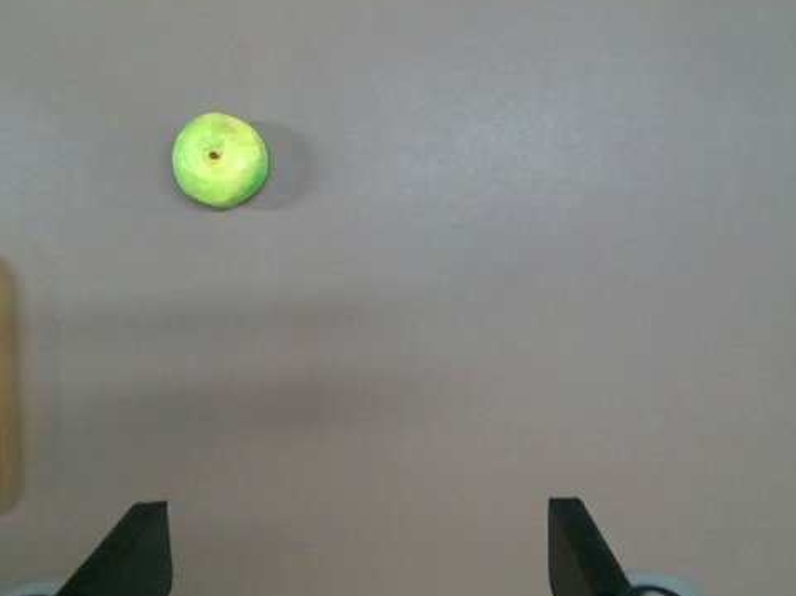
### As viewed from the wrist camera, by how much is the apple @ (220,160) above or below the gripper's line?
113mm up

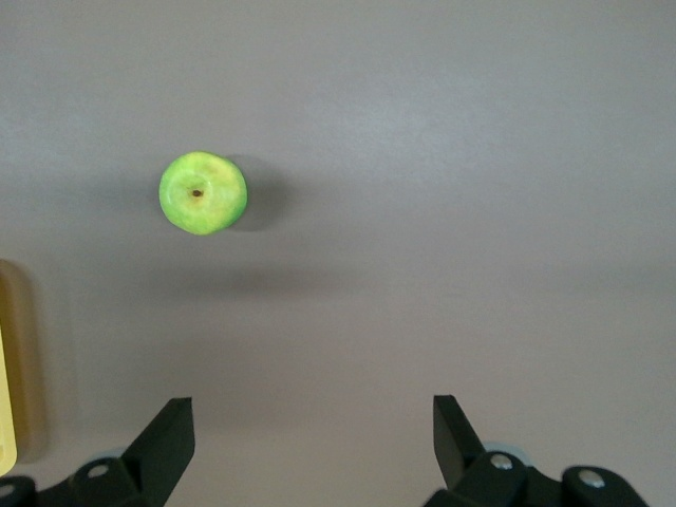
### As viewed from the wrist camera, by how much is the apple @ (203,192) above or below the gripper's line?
92mm up

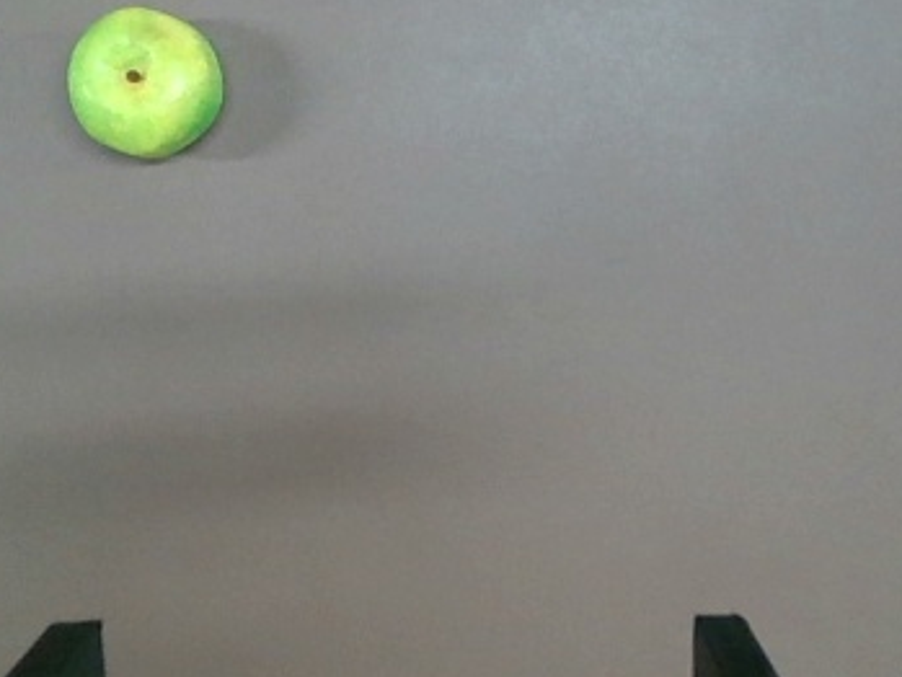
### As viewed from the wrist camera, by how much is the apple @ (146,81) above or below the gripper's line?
118mm up

